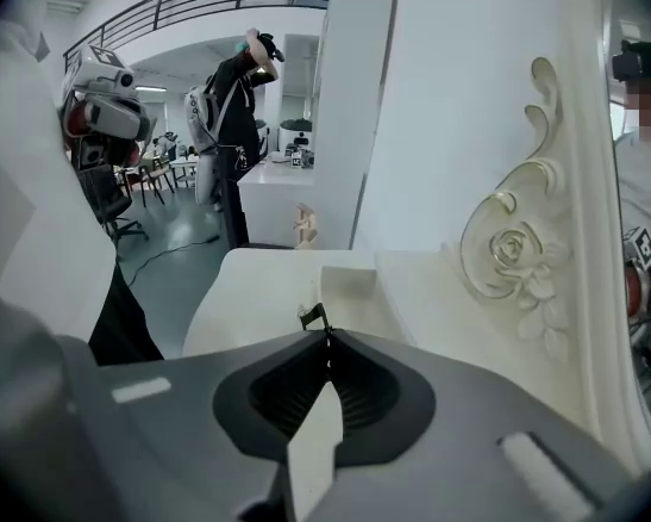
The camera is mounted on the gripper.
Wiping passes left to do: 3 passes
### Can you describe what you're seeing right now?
Your gripper is above a white surface beside an ornate white mirror frame, with a person in dark clothes standing in the bright room behind.

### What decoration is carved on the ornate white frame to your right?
A rose with leaves and scrolls

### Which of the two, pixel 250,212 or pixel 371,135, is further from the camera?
Probably pixel 250,212.

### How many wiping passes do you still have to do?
I have 3 passes left to do.

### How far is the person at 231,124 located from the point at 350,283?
Straight line: 125 centimetres.

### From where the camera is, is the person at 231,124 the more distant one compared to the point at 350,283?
yes

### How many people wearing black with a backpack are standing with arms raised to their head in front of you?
There is one person standing like that.

